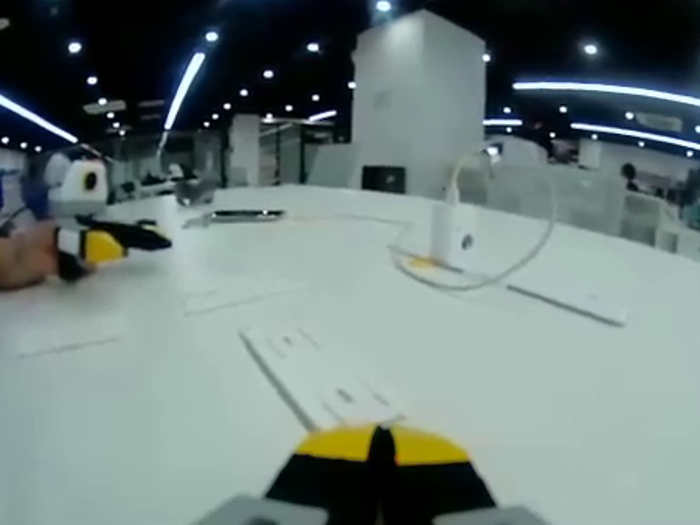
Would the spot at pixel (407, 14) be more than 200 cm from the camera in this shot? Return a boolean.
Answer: True
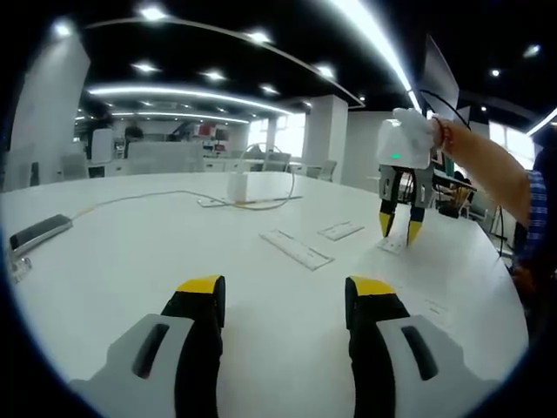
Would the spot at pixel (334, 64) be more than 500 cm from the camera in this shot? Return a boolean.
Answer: False
